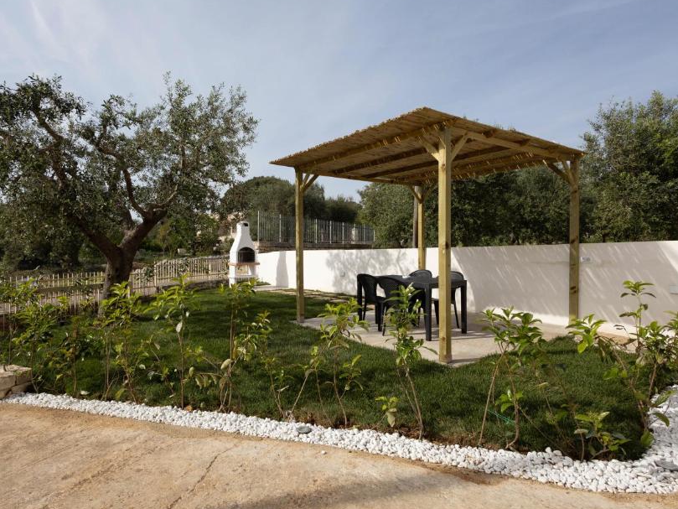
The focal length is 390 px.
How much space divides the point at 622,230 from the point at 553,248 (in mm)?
7795

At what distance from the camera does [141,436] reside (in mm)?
3069

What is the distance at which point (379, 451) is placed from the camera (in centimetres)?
286

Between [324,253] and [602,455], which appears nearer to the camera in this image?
[602,455]

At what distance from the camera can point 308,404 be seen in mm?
3563

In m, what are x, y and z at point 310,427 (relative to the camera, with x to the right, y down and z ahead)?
(-0.24, 1.42, 3.19)

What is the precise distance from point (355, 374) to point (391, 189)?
14012mm

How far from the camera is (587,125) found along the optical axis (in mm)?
11602

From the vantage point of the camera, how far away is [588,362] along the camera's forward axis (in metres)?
4.81

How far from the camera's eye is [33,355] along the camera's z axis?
466 cm

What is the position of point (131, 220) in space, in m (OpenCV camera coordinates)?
(-4.43, -0.73, 8.06)

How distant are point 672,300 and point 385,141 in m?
4.77

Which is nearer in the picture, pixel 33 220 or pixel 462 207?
pixel 33 220

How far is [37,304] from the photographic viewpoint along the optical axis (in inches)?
173

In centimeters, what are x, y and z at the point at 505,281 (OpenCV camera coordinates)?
(327, 54, 808)

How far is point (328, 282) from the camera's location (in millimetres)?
12412

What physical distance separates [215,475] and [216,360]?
2240 mm

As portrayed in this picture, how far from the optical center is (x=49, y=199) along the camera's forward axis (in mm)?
6508

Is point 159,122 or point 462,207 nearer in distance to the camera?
point 159,122

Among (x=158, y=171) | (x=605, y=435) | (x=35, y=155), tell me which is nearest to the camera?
(x=605, y=435)

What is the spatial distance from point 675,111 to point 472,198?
17.6 ft

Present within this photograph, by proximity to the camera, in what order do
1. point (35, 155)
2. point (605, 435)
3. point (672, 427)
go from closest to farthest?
point (605, 435), point (672, 427), point (35, 155)

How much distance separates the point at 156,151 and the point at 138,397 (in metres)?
5.20
